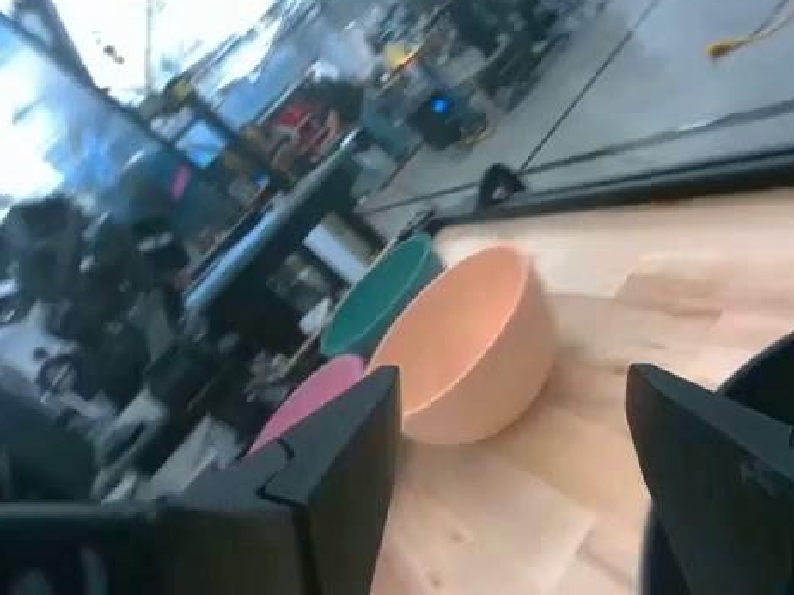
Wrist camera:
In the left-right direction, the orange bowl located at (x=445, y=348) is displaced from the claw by 0.023 meters to the left.
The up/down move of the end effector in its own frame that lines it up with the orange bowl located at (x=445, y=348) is 0.144 meters down.
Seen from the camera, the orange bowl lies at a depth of 0.443 meters.
